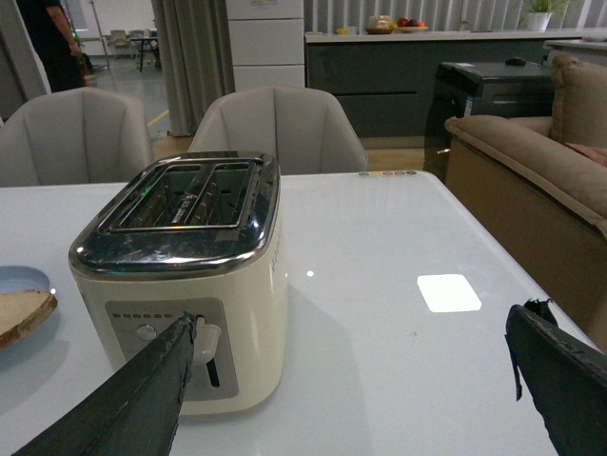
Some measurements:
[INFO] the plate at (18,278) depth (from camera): 21.4 inches
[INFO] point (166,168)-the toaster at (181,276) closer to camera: the toaster at (181,276)
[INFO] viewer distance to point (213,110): 40.8 inches
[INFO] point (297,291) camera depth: 20.6 inches
